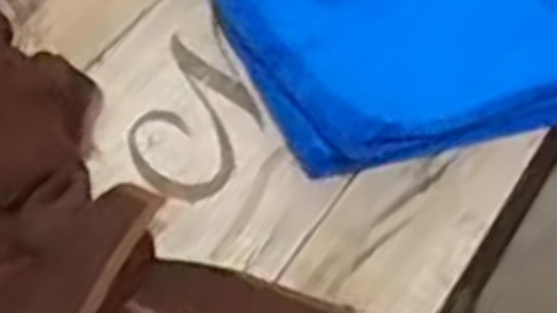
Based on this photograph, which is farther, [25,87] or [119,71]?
[119,71]

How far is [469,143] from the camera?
56.3 centimetres

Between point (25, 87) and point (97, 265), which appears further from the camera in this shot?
point (25, 87)

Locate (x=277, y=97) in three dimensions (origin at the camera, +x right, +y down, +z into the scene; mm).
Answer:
(-1, -29, 577)

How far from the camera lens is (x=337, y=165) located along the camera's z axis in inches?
21.43

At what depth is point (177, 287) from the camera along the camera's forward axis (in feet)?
1.638

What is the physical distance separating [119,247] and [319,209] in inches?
3.90

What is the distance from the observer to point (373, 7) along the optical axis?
604 mm

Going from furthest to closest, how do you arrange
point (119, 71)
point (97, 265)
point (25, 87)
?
point (119, 71)
point (25, 87)
point (97, 265)

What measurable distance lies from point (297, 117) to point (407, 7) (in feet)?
0.304

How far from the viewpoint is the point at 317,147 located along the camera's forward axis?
55.0cm

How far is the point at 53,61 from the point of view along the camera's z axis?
1.866ft

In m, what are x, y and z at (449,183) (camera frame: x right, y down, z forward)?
(0.079, 0.012, 0.555)

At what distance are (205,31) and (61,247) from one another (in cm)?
17.6

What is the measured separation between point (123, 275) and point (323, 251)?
3.47 inches

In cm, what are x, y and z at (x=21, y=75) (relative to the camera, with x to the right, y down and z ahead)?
(-12.0, -3.8, 54.9)

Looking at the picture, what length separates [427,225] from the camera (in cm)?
53.6

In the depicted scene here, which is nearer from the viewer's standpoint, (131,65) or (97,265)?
(97,265)

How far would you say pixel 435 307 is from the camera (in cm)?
50.9

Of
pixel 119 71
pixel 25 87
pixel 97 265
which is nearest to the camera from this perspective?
pixel 97 265

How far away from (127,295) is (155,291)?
1.2cm

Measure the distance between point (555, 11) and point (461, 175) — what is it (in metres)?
0.115

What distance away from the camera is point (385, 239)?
53.1cm
